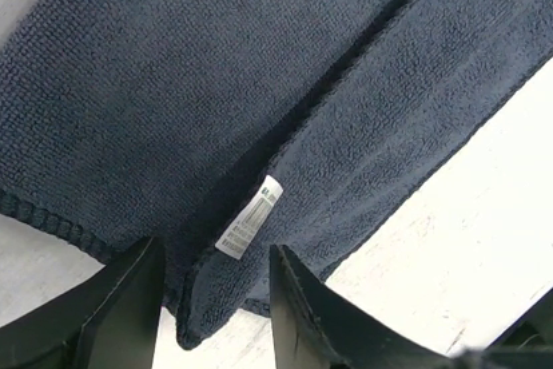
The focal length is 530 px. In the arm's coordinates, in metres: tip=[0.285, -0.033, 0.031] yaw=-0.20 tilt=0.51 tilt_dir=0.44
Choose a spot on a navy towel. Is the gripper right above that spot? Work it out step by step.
Navy towel: pixel (313, 27)
Going straight down, the gripper lands at: (192, 217)
Gap right in the picture ≈ 0.038 m
Gap up in the picture ≈ 0.054 m
Picture right, in the arm's axes = (cos(yaw), sin(yaw)) = (cos(-0.20), sin(-0.20)) = (0.980, -0.199)
Picture up, in the arm's axes = (-sin(yaw), cos(yaw)) = (0.199, 0.980)
Move = gap right × picture right + gap up × picture up = 0.038 × (0.980, -0.199) + 0.054 × (0.199, 0.980) = (0.048, 0.045) m
Target = tip + move = (0.285, -0.033) + (0.048, 0.045) = (0.333, 0.012) m
Distance to move = √(0.048² + 0.045²) = 0.066 m
Lined up (within 0.02 m)? 0.066 ≥ 0.02, so no
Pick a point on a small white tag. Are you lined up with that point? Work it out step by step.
Small white tag: pixel (239, 234)
Going straight down, the gripper lands at: (192, 217)
Gap right in the picture ≈ 0.014 m
Gap up in the picture ≈ -0.006 m
Picture right, in the arm's axes = (cos(yaw), sin(yaw)) = (cos(-0.20), sin(-0.20)) = (0.980, -0.199)
Picture up, in the arm's axes = (-sin(yaw), cos(yaw)) = (0.199, 0.980)
Move = gap right × picture right + gap up × picture up = 0.014 × (0.980, -0.199) + (-0.006) × (0.199, 0.980) = (0.013, -0.009) m
Target = tip + move = (0.285, -0.033) + (0.013, -0.009) = (0.298, -0.042) m
Distance to move = √(0.013² + (-0.009)²) = 0.016 m
Lined up (within 0.02 m)? 0.016 < 0.02, so yes
